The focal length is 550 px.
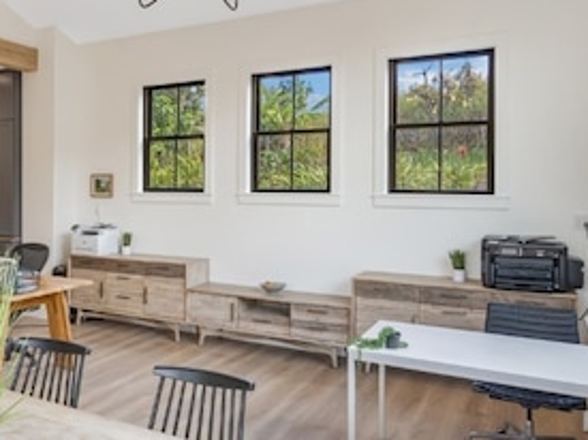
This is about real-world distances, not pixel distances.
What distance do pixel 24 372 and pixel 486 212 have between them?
11.8ft

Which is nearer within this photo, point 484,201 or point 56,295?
point 56,295

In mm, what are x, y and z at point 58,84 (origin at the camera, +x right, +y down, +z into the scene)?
(-2668, -1537, 5706)

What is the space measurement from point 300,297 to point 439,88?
6.99 feet

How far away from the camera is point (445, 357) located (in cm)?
279

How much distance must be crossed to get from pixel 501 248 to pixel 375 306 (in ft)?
3.31

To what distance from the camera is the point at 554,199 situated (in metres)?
4.44

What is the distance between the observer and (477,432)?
3.36m

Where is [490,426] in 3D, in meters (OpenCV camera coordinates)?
(1.15, 1.25, 3.73)

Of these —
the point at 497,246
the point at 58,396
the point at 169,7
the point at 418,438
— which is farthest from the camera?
the point at 169,7

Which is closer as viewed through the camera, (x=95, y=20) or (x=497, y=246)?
(x=497, y=246)

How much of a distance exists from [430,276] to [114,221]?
3.36 m

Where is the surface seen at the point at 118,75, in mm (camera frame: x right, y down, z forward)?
(-1997, -1636, 5808)

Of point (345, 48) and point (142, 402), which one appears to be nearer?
point (142, 402)

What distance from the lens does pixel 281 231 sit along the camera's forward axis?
5245mm

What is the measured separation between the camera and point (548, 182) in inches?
175

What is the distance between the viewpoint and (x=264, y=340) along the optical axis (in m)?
5.11

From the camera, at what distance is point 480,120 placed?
4.66 metres

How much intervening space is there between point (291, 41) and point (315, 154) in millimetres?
1094

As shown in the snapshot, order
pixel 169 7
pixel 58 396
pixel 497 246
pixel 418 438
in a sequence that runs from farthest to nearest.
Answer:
pixel 169 7 > pixel 497 246 > pixel 418 438 > pixel 58 396

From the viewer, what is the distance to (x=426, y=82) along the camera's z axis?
15.7 feet

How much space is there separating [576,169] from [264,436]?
2.94 metres

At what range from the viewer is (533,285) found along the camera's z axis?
4195 mm
